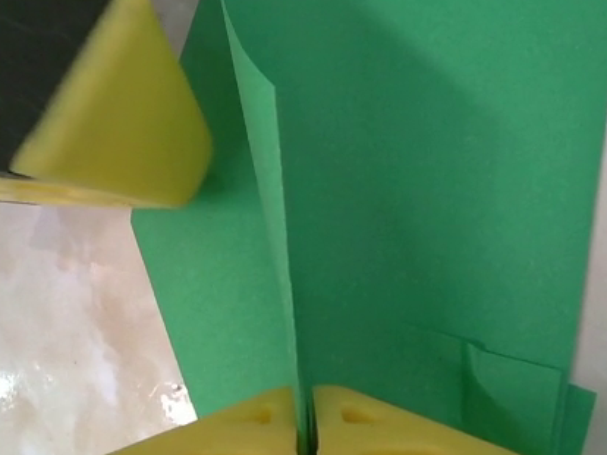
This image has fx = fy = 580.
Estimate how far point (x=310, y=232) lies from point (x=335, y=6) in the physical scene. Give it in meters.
It's about 0.051 m.
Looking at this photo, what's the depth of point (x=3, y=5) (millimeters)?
Around 73 mm.
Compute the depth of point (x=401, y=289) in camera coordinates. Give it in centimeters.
Looks like 10.8 cm.
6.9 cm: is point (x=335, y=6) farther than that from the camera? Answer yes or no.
Yes.
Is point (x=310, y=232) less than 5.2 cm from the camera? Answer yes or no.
No.
